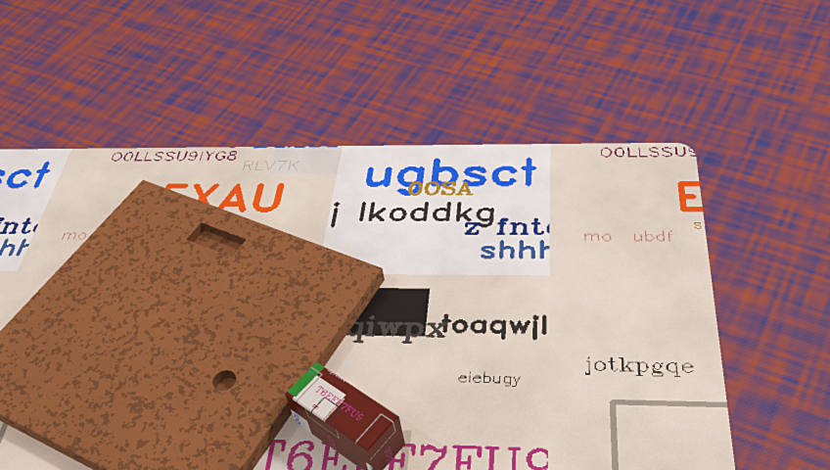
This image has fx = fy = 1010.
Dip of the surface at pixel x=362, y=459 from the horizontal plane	90°
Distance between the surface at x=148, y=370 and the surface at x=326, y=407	11.2 cm
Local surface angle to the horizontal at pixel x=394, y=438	90°
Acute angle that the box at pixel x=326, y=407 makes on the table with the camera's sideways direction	39°
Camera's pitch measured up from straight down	42°
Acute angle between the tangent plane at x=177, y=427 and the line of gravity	90°
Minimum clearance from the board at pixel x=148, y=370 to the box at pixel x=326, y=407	0.5 cm
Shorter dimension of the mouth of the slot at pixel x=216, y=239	1.5 cm
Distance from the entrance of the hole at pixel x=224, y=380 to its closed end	0.8 cm
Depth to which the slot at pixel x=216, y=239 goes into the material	0.7 cm
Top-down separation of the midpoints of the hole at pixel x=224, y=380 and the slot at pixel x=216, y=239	10.2 cm
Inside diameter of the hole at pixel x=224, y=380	1.3 cm
